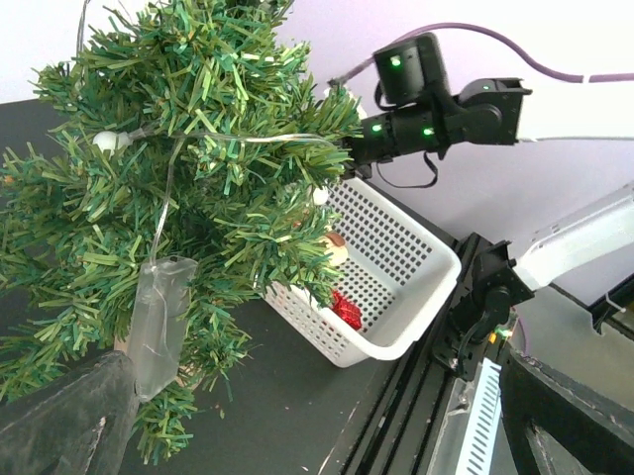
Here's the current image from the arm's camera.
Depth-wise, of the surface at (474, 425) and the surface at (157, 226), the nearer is the surface at (157, 226).
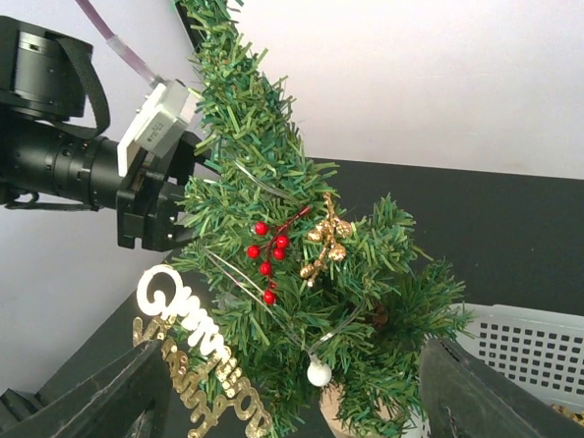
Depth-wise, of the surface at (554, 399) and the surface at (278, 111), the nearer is the surface at (278, 111).
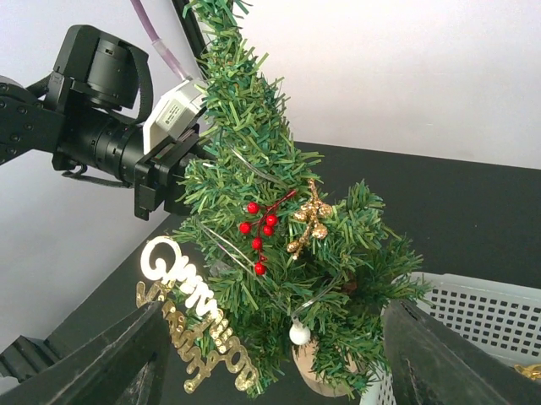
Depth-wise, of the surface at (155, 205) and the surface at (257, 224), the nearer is the surface at (257, 224).
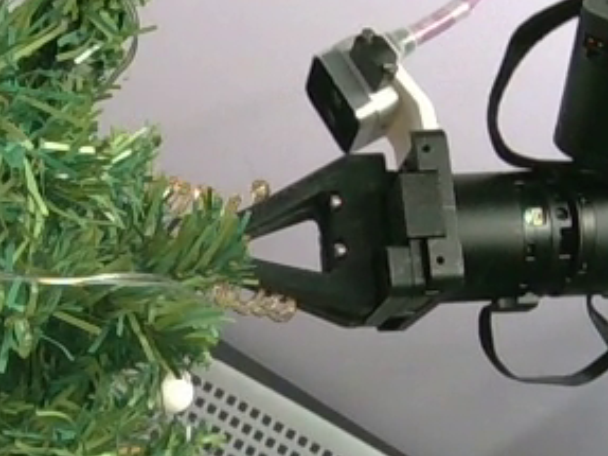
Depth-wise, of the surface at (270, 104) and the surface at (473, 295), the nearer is the surface at (473, 295).
